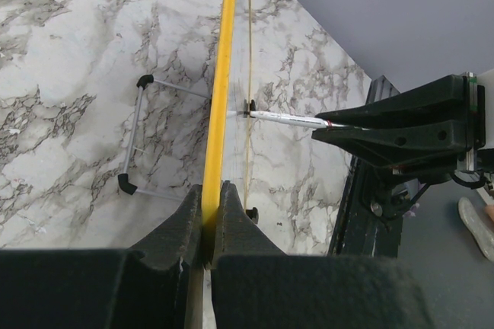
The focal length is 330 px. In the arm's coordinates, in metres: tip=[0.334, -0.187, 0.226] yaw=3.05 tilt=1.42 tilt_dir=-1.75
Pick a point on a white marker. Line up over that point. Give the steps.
White marker: at (312, 122)
Spot straight below the gripper: (103, 268)
Gap right in the image ≈ 0.139 m
Gap up in the image ≈ 0.123 m
Image right, in the arm's axes = (cos(yaw), sin(yaw)) = (cos(3.05), sin(3.05)) = (-0.996, 0.091)
Image up, in the arm's axes = (-sin(yaw), cos(yaw)) = (-0.091, -0.996)
Move = gap right × image right + gap up × image up = 0.139 × (-0.996, 0.091) + 0.123 × (-0.091, -0.996) = (-0.150, -0.110) m
Target = tip + move = (0.334, -0.187) + (-0.150, -0.110) = (0.184, -0.297) m
Distance to move = √((-0.150)² + (-0.110)²) = 0.186 m
Lined up before the move (within 0.02 m)? 0.186 ≥ 0.02, so no
